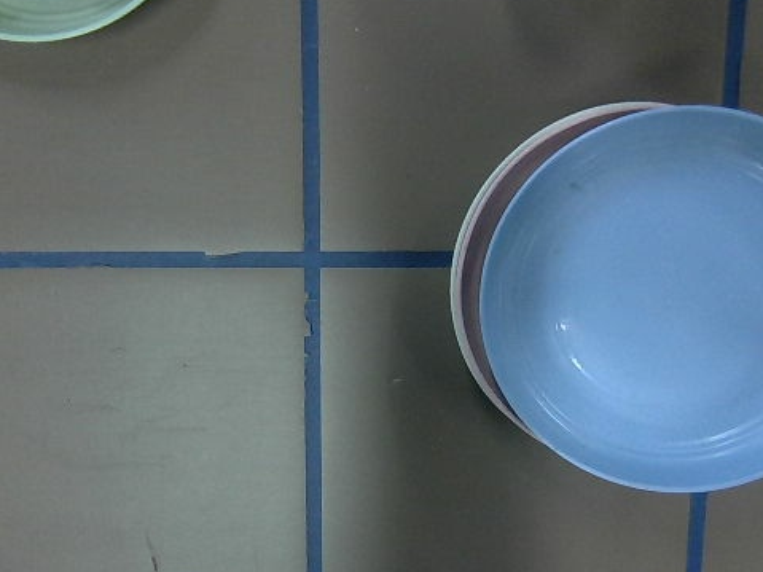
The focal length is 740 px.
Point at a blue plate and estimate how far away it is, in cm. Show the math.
Location: (671, 308)
Edge pixels: (673, 107), (673, 489)
Apparent size = 489 - 107 = 382 px
Actual size ≈ 19.9 cm
Depth = focal length * actual size / apparent size = 740 * 19.9 / 382 = 38.5 cm
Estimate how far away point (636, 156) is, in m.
0.388
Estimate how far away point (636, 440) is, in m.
0.410
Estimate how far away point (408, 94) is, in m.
0.431
